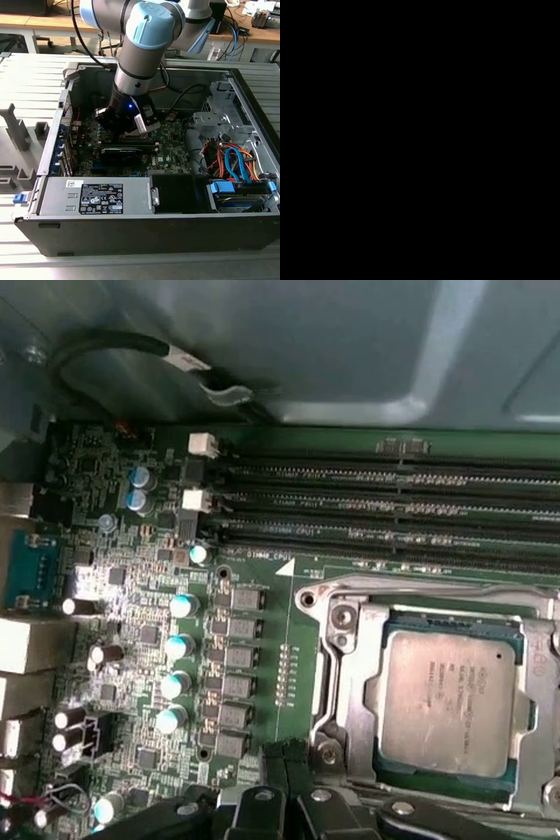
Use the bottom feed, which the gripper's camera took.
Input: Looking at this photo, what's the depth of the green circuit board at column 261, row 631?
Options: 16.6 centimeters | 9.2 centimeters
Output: 16.6 centimeters
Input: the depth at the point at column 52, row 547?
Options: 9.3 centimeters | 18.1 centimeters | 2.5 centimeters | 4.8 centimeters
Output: 18.1 centimeters
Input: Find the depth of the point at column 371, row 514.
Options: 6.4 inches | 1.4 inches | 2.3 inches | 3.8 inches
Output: 6.4 inches
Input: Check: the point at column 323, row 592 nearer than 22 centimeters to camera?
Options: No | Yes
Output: Yes
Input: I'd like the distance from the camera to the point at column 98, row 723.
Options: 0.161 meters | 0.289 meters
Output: 0.161 meters
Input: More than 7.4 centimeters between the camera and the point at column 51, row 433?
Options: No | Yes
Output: Yes
